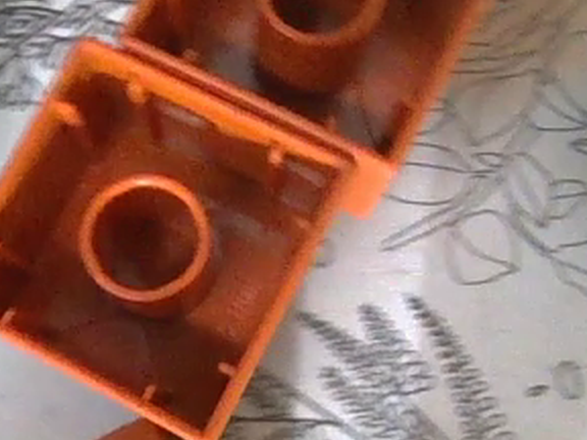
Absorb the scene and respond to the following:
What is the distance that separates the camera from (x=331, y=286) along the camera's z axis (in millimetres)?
102

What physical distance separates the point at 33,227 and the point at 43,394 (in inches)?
0.93

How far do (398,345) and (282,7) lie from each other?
0.04 meters

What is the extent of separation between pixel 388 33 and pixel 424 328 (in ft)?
0.12

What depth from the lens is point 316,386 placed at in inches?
3.88

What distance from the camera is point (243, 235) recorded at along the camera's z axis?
9.4cm

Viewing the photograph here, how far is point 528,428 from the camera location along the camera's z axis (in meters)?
0.10

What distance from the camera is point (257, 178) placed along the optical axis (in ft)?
0.30

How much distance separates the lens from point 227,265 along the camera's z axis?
9.3 cm

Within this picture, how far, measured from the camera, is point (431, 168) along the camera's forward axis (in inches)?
4.19

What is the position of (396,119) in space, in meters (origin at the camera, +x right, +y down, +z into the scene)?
(0.011, -0.010, 0.090)

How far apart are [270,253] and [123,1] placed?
0.139 feet

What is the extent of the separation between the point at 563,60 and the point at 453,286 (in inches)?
1.29

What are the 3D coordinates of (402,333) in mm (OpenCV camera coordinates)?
(13, 14, 101)

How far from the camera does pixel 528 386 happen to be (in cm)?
10.0

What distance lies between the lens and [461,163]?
0.11 metres

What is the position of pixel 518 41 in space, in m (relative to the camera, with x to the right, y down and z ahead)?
(0.028, -0.022, 0.111)

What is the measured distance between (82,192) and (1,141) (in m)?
0.02
